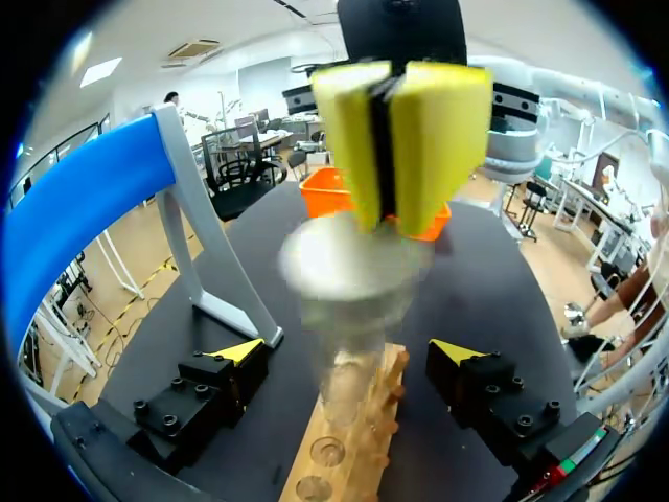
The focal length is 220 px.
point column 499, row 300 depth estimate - 0.299m
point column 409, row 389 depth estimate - 0.206m
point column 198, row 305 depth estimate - 0.268m
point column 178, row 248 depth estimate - 0.224m
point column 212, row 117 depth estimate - 1.946m
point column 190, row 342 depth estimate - 0.232m
